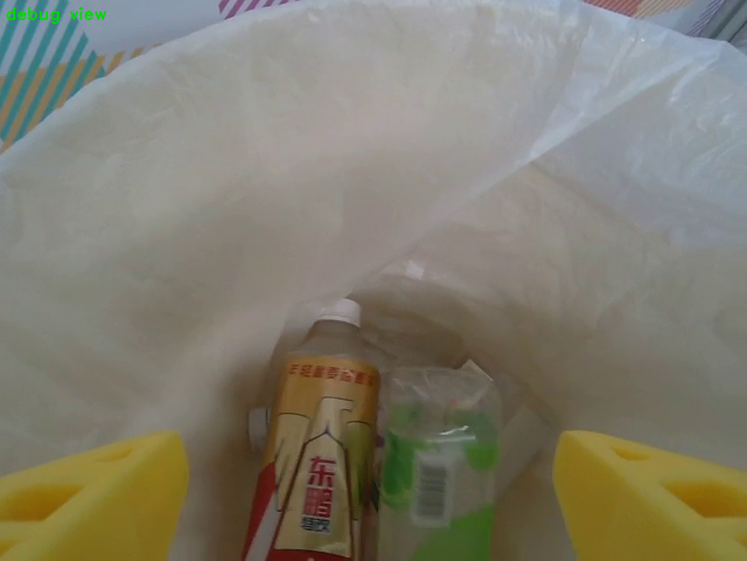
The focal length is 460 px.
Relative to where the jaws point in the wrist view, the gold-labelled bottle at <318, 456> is 12.7 cm down.
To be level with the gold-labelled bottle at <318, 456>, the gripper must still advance 11.8 cm.
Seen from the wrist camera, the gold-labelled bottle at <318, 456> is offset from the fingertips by 2.8 cm left.
